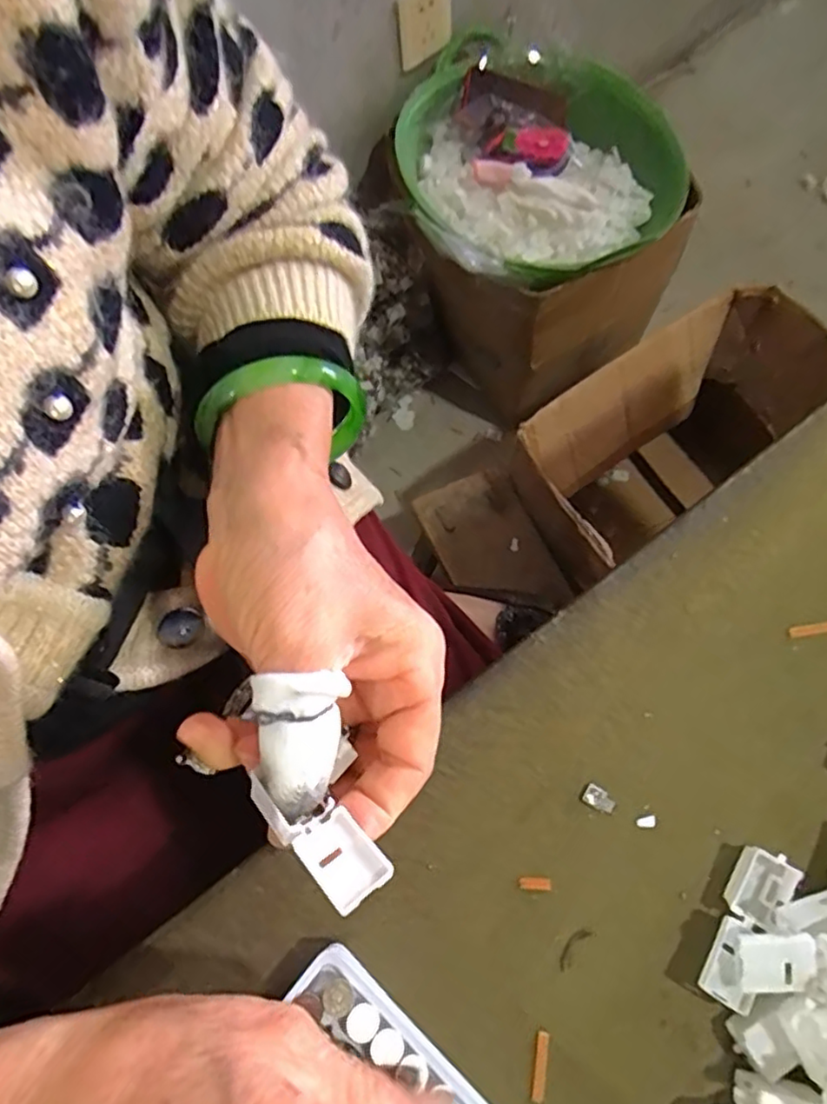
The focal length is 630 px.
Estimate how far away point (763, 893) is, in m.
0.23
